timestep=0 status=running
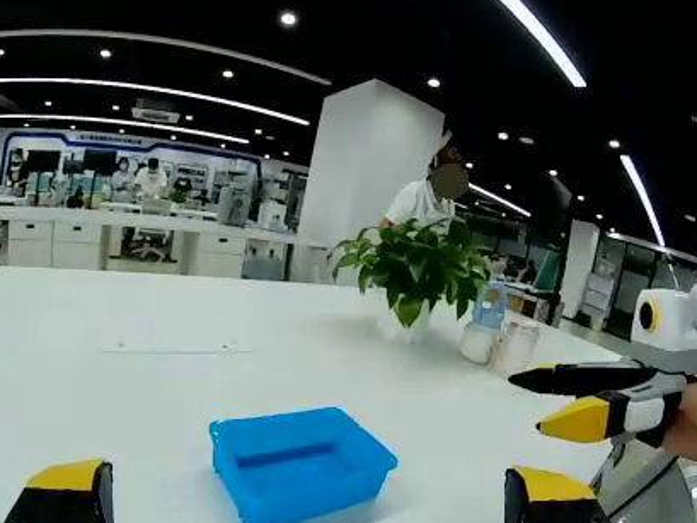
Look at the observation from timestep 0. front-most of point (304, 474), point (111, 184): point (304, 474)
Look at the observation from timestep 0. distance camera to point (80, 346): 0.47 m
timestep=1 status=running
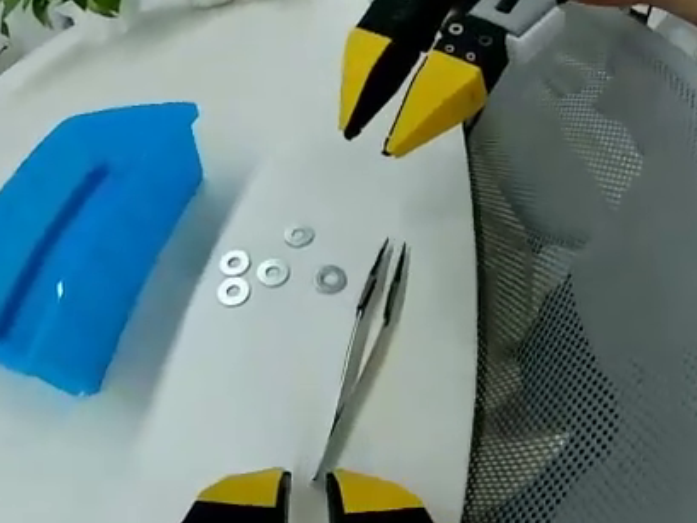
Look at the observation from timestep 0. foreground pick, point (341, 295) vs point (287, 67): point (341, 295)
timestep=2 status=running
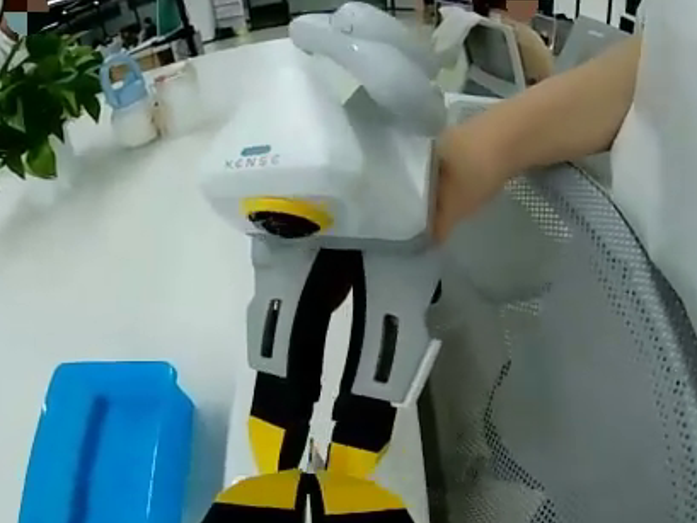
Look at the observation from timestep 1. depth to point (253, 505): 0.07 m
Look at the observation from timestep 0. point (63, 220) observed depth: 1.89 m
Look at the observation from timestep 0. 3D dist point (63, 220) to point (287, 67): 2.63 m
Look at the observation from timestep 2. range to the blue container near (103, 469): 0.20 m
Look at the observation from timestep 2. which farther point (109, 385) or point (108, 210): point (108, 210)
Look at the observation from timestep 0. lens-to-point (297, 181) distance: 5.33 m
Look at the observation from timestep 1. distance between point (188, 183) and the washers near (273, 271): 0.08 m
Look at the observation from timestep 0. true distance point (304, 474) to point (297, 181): 5.24 m
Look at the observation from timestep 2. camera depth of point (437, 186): 0.14 m
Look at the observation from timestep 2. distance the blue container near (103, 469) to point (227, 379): 0.13 m
